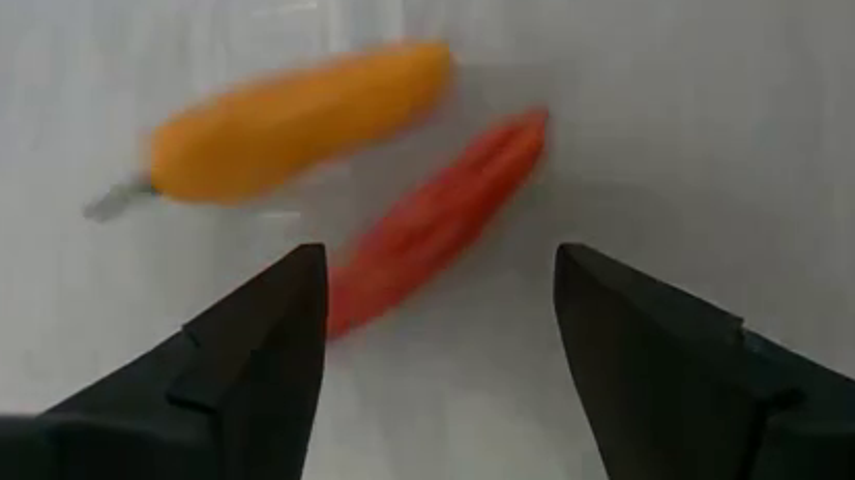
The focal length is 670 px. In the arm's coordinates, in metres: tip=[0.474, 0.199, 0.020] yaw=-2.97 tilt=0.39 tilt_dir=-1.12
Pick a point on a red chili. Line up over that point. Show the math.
Red chili: pixel (433, 220)
Spot straight below the gripper: (452, 273)
Offset right in the picture ≈ -0.002 m
Offset up in the picture ≈ 0.010 m
Picture right, in the arm's axes = (cos(yaw), sin(yaw)) = (cos(-2.97), sin(-2.97)) = (-0.985, -0.171)
Picture up, in the arm's axes = (-sin(yaw), cos(yaw)) = (0.171, -0.985)
Move = offset right * picture right + offset up * picture up = -0.002 * (-0.985, -0.171) + 0.010 * (0.171, -0.985) = (0.004, -0.010) m
Target = tip + move = (0.474, 0.199) + (0.004, -0.010) = (0.478, 0.189) m
Length of the move = sqrt(0.004^2 + (-0.010)^2) = 0.011 m
Already lined up (within 0.02 m)? 0.011 < 0.02, so yes
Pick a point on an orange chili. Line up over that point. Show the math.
Orange chili: pixel (290, 127)
Spot straight below the gripper: (452, 273)
Offset right in the picture ≈ -0.027 m
Offset up in the picture ≈ 0.026 m
Picture right, in the arm's axes = (cos(yaw), sin(yaw)) = (cos(-2.97), sin(-2.97)) = (-0.985, -0.171)
Picture up, in the arm's axes = (-sin(yaw), cos(yaw)) = (0.171, -0.985)
Move = offset right * picture right + offset up * picture up = -0.027 * (-0.985, -0.171) + 0.026 * (0.171, -0.985) = (0.031, -0.021) m
Target = tip + move = (0.474, 0.199) + (0.031, -0.021) = (0.505, 0.178) m
Length of the move = sqrt(0.031^2 + (-0.021)^2) = 0.037 m
Already lined up (within 0.02 m)? 0.037 >= 0.02, so no
